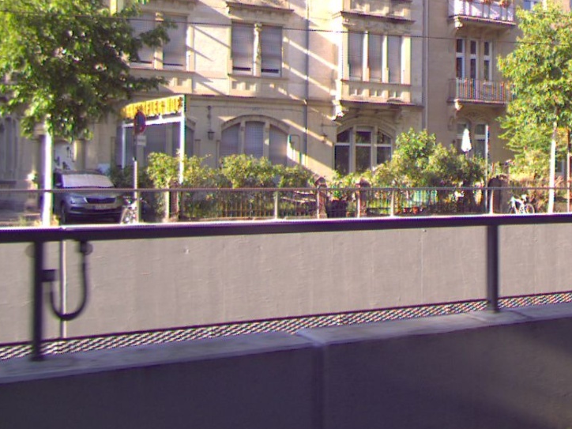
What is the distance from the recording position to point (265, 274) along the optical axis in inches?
456

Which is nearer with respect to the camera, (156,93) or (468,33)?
(156,93)

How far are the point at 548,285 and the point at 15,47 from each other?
1181cm

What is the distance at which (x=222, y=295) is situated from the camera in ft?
37.1

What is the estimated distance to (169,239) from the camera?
11039 millimetres

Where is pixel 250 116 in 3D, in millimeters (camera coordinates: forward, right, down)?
(31789, -1409, -3833)

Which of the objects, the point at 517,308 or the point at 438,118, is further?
the point at 438,118

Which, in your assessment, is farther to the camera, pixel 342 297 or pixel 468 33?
pixel 468 33

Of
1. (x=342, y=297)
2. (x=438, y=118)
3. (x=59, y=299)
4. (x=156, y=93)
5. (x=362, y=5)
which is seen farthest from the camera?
(x=438, y=118)

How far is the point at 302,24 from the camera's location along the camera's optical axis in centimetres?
3195

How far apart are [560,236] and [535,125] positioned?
2002cm

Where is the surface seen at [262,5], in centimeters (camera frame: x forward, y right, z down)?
(3129, -91, -811)

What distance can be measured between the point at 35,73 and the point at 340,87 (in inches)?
625

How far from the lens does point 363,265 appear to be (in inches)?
480

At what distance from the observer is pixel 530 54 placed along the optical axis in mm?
24480

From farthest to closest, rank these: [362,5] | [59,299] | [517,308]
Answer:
[362,5] → [517,308] → [59,299]

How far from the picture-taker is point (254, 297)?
37.8 ft

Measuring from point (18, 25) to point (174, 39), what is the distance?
39.8 feet

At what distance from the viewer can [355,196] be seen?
26.8 m

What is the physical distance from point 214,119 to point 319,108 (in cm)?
450

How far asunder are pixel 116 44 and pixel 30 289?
32.2 feet

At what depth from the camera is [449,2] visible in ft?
112

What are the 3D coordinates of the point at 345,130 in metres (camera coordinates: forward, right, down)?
(39.14, 3.04, -4.06)
